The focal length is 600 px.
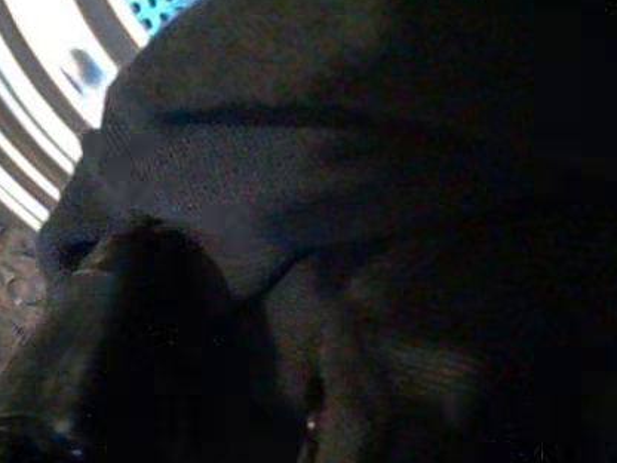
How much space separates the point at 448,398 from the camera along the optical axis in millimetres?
67

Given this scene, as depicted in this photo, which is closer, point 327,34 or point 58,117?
point 327,34

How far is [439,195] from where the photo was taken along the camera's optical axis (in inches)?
2.81

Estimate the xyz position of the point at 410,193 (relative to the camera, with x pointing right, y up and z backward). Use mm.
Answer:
(12, 4, -71)

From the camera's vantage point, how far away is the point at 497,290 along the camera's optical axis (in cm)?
7.1

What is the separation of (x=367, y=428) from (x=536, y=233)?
30 mm

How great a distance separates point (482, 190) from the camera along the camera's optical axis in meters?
0.072

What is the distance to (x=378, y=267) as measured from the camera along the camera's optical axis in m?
0.074

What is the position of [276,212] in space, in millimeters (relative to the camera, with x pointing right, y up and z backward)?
(-4, 2, -74)

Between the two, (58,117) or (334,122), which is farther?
(58,117)

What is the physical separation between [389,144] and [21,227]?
0.379m

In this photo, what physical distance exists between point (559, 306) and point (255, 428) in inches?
1.72

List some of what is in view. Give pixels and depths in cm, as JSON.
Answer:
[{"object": "dark garment", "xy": [414, 217], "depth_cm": 7.2}]

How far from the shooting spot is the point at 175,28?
8.2 centimetres

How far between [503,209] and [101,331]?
48 millimetres

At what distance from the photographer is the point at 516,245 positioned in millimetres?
72

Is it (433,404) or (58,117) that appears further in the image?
(58,117)

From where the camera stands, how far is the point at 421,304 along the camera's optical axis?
71 millimetres
